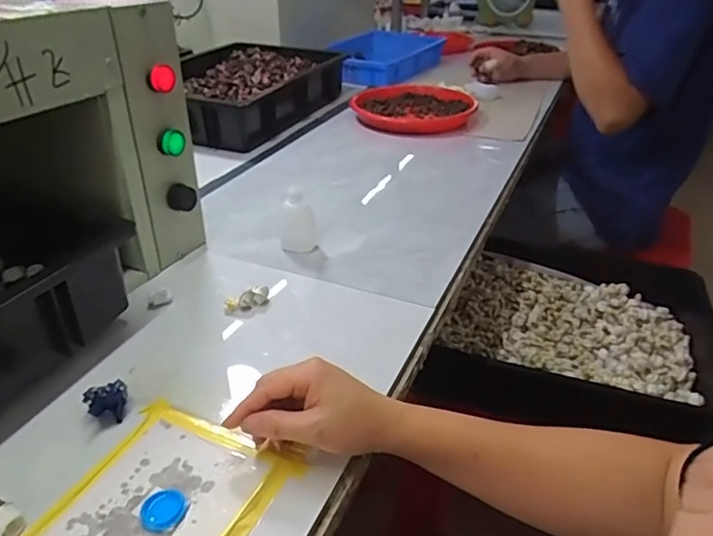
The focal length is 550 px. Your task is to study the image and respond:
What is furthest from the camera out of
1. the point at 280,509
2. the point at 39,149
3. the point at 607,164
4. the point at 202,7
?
the point at 202,7

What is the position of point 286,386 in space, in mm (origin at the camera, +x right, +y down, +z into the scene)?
(-51, 87, 404)

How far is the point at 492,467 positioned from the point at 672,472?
118 mm

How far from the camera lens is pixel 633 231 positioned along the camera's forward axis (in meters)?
1.295

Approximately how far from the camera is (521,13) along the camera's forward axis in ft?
6.485

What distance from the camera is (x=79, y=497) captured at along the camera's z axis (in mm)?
388

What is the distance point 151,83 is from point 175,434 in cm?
35.2

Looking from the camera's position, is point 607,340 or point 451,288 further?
point 607,340

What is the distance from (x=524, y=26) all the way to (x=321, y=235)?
1689 millimetres

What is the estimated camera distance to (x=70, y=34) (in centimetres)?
47.7

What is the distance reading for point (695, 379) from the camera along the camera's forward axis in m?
0.770

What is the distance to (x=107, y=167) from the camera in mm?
574

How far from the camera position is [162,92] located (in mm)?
575

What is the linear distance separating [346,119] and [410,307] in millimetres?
639

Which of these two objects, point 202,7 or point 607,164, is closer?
point 607,164

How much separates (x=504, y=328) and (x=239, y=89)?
771 mm

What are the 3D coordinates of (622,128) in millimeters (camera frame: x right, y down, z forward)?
(505, -264, 1050)

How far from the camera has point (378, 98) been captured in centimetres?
119.7

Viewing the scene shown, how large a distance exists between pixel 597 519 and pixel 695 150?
1106 millimetres

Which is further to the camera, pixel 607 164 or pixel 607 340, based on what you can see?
pixel 607 164

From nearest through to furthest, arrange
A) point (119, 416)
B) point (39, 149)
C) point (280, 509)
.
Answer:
point (280, 509), point (119, 416), point (39, 149)

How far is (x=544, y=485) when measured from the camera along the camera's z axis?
0.389 metres

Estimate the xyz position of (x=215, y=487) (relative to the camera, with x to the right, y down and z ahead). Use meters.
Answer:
(-0.101, 0.157, 0.397)
